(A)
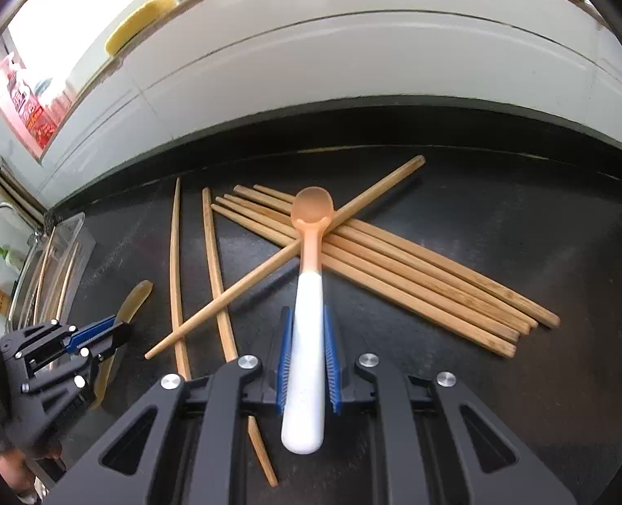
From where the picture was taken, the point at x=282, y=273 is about 16.1 cm away.
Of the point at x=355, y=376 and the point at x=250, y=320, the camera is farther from the point at x=250, y=320.
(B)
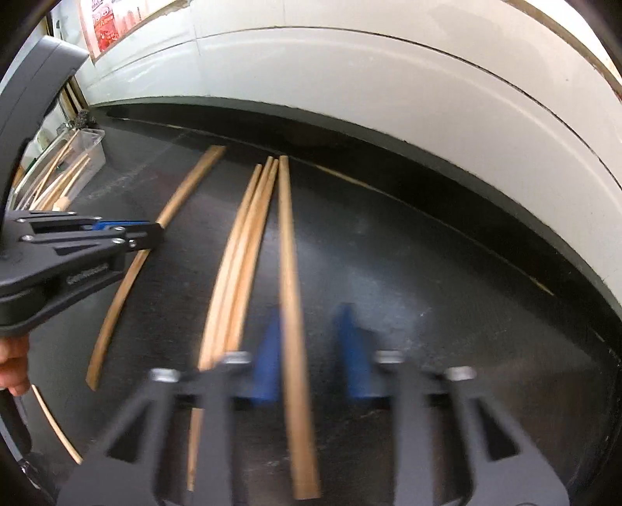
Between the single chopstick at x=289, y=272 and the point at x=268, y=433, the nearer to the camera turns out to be the point at x=268, y=433.
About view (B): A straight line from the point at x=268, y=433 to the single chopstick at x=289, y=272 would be 9.7 cm long.
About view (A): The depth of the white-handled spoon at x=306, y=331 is 10.6 cm.
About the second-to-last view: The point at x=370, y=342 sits 12.6 cm from the camera.
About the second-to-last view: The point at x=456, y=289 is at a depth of 12.3 cm.
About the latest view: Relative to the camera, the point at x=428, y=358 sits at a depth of 12.0 cm.
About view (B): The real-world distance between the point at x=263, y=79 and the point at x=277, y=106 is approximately 3.1 cm.
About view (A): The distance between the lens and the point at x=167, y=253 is 20.3 cm.
